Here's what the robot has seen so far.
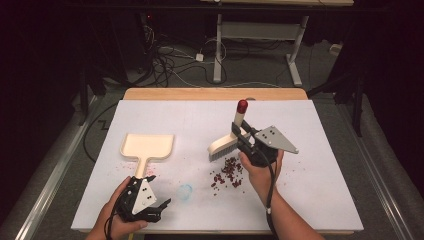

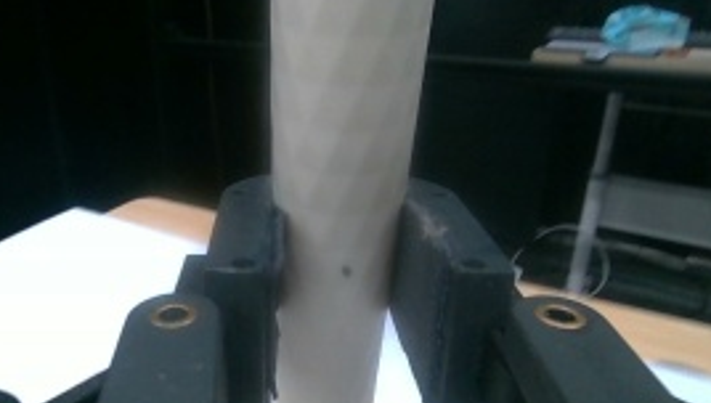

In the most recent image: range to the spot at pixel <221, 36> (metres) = 1.43
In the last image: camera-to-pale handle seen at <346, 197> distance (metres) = 0.09
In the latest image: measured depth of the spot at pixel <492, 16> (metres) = 1.67
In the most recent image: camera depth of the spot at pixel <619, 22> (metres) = 1.25
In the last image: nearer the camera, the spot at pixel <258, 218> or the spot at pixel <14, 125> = spot at pixel <258, 218>
